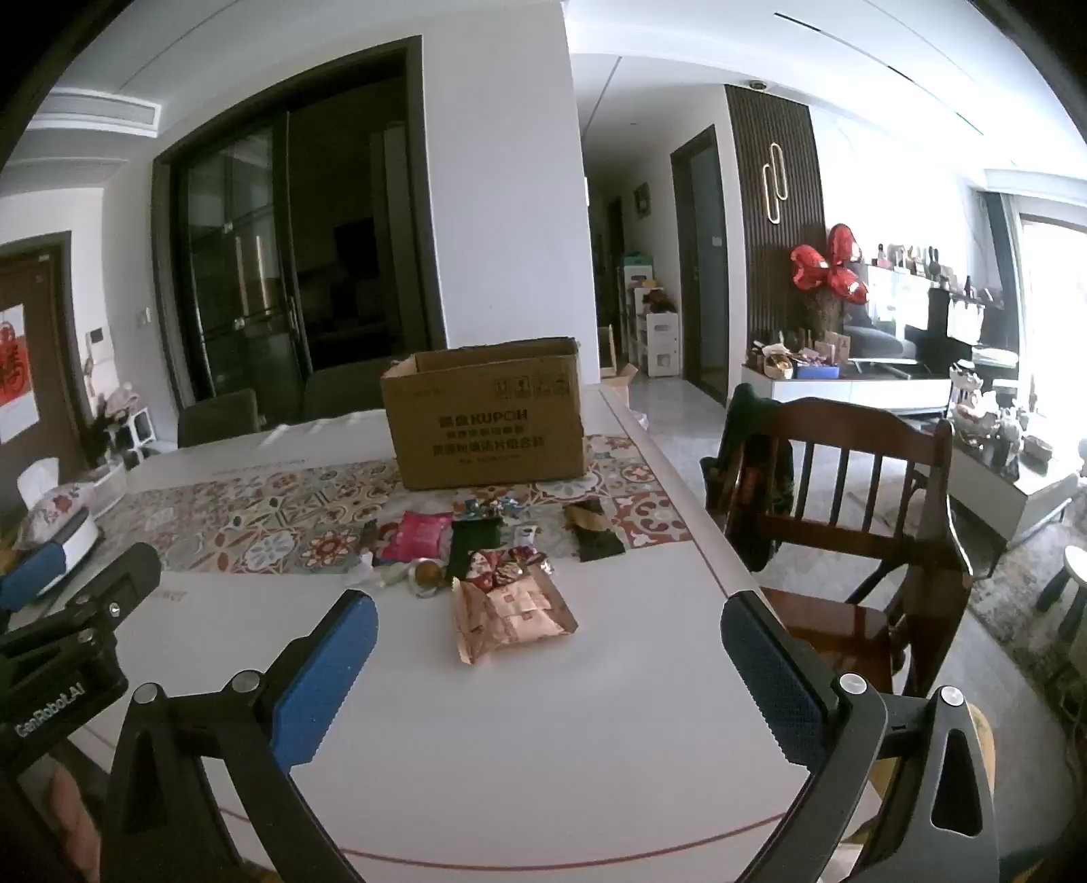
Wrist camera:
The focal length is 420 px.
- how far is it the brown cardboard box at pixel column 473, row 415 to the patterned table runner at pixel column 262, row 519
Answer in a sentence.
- The distance of the brown cardboard box at pixel column 473, row 415 from the patterned table runner at pixel column 262, row 519 is about 13.4 in.
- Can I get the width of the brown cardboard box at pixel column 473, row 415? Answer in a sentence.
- The breadth of the brown cardboard box at pixel column 473, row 415 is about 8.9 in.
